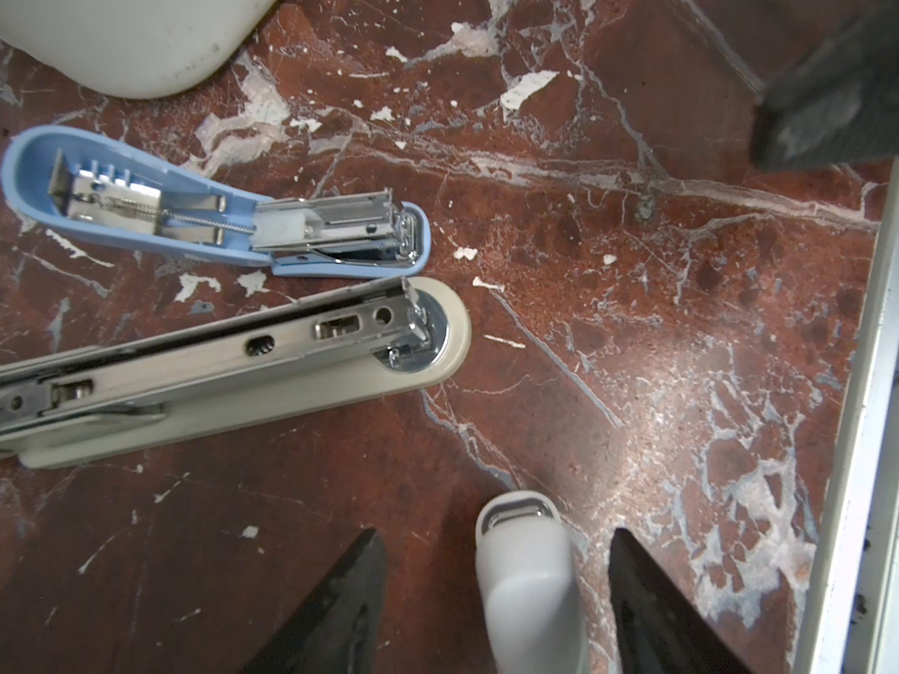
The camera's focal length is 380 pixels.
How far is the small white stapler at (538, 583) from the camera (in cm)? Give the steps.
Real size ≈ 2.4 cm
Endpoints: (479, 590), (578, 579)
Apparent size = √((578 - 479)² + (590 - 579)²) = 100 px
Depth = focal length · real size / apparent size = 380 · 2.4 / 100 = 9.1 cm
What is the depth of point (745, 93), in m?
0.161
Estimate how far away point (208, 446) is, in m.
0.134
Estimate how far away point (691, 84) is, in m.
0.162
